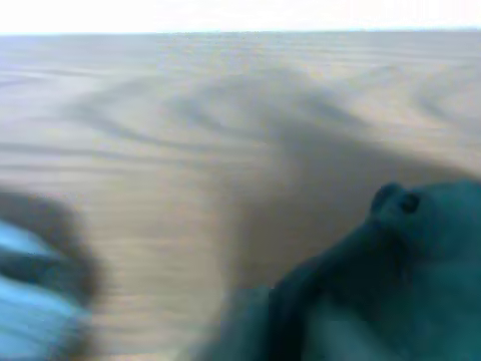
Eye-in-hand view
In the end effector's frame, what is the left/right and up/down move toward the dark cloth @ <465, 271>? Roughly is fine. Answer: 124 mm right, 82 mm down
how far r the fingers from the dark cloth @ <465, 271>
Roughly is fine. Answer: 181 mm
